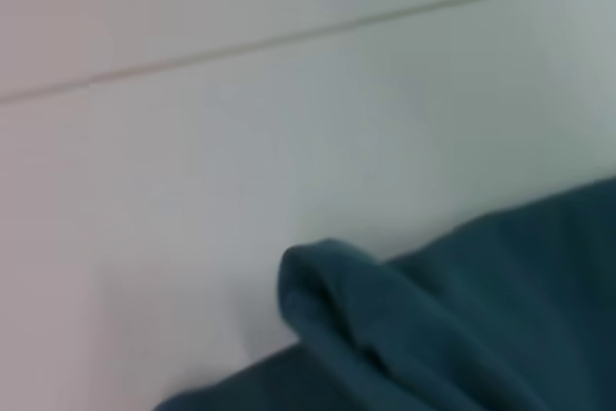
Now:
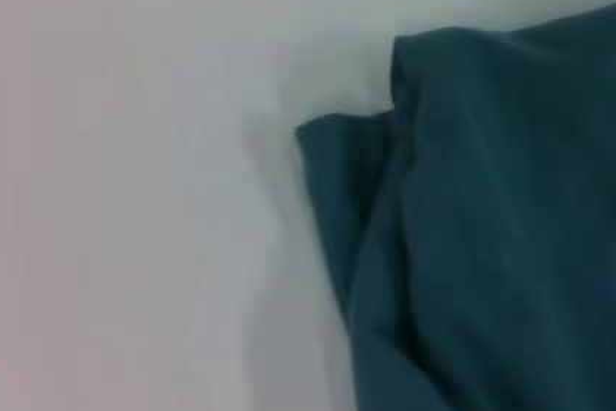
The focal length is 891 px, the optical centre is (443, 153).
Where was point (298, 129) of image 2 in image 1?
[155, 410]
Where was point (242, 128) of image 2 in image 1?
[112, 410]
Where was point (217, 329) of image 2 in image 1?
out of view
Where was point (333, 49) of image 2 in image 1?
[188, 322]
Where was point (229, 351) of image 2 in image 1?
out of view
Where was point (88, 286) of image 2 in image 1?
out of view
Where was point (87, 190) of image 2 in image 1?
out of view
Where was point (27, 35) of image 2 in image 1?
out of view
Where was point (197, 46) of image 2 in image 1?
[68, 342]
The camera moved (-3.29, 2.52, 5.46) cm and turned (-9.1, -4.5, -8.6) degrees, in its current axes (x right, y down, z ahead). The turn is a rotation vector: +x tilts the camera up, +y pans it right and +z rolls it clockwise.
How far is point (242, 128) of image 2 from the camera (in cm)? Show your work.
Same point in image 1: (112, 410)
Lens distortion: small
Corrected for the turn = (112, 410) rotated by (9.1, 4.5, 8.6) degrees = (175, 214)
Shift in y = 214 - 128 = 86 px
Pixels from centre = 214 - 153 = 61 px
Depth = (focal length × move down - pixels from centre × move ahead) / shift = (891 × 2.52 - 61 × 5.46) / 86 = (2245.32 - 333.06) / 86 = 1912.26 / 86 = 22.2 cm
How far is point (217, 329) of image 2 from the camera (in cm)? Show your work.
Same point in image 1: out of view, so can't triangulate
Depth by eye ≈ 20.8 cm
